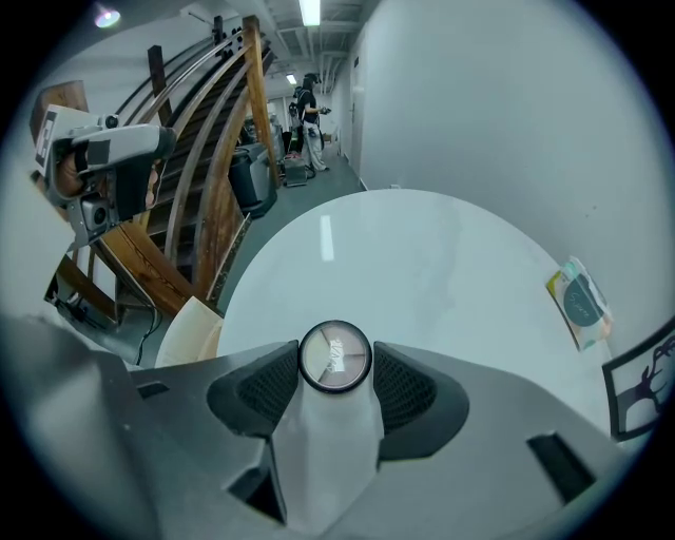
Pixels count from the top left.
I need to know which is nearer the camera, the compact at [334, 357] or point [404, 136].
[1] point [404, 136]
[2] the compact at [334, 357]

2

